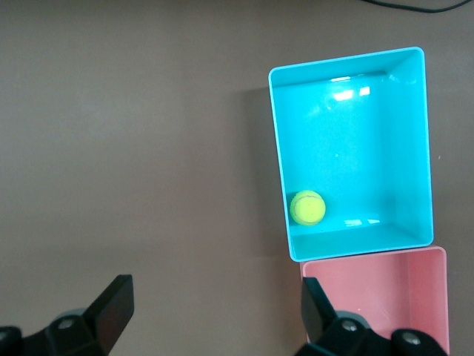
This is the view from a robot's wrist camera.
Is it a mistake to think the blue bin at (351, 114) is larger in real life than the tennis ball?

no

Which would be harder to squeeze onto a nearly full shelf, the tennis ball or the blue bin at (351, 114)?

the blue bin

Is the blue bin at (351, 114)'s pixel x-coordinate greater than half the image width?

yes

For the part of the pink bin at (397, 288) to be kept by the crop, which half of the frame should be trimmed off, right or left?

left

